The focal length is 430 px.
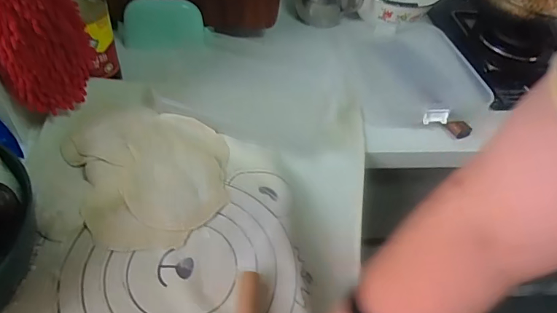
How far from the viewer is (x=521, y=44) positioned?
98.5 cm

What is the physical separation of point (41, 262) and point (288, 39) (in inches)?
22.87

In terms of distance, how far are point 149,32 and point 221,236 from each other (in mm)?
483

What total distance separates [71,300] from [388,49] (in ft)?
2.412

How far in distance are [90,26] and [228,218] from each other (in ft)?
1.159

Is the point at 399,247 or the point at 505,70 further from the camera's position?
the point at 505,70

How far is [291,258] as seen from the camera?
554 millimetres

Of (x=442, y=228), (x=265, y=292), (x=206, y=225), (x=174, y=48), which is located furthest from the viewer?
(x=174, y=48)

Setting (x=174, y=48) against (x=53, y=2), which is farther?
(x=174, y=48)

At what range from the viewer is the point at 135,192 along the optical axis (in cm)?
57.1

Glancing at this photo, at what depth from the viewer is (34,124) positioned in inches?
25.16

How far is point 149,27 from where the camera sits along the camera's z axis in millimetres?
841

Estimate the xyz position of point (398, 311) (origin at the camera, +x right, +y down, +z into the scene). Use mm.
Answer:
(96, 123, 341)

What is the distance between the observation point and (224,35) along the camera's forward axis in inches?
33.82

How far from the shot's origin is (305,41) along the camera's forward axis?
849 mm

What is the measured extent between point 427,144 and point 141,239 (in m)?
0.488

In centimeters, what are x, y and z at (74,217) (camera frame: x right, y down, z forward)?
(-25.8, 7.7, 54.2)

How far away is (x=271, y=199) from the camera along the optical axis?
2.027 ft

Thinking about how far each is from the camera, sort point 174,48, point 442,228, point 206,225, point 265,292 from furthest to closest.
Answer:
point 174,48 → point 206,225 → point 265,292 → point 442,228

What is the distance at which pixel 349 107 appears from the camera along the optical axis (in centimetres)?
74.0

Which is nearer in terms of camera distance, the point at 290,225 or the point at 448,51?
the point at 290,225

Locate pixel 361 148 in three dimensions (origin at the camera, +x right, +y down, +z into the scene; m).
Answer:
(0.137, -0.014, 0.707)

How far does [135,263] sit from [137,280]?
2.3cm
